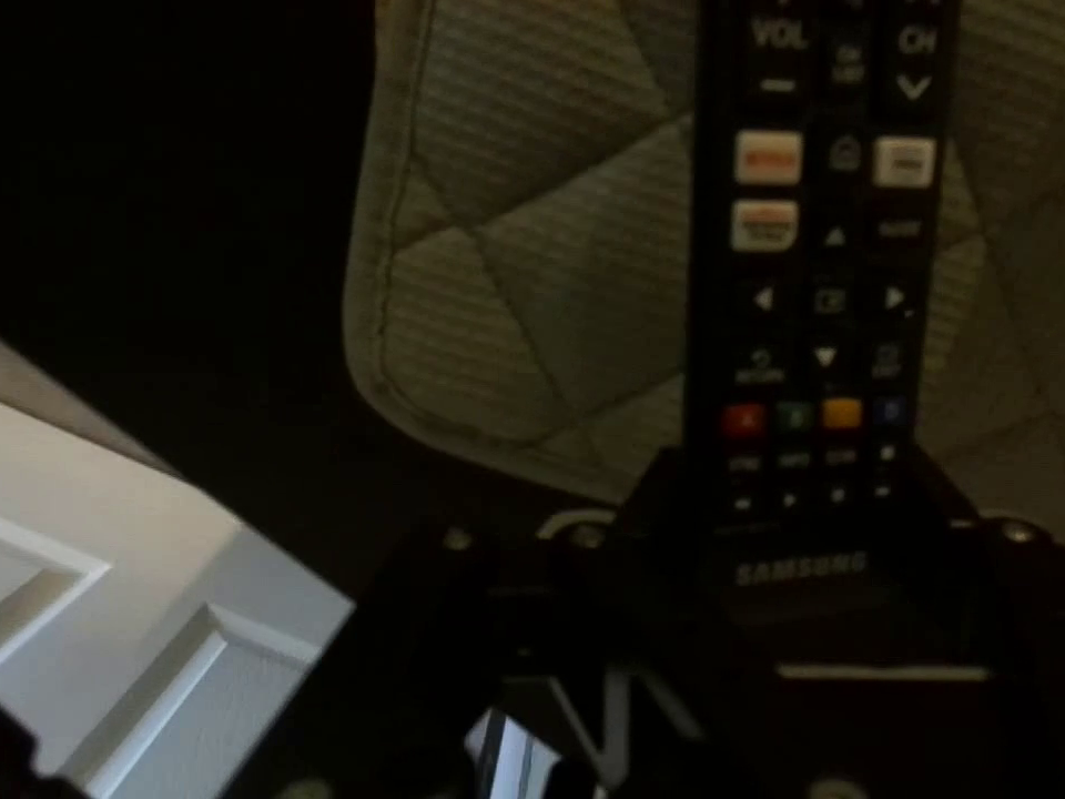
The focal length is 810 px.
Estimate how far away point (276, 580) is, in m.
0.893
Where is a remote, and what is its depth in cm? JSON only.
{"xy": [823, 70], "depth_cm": 12.4}
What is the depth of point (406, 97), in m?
0.174
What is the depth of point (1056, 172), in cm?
18.2
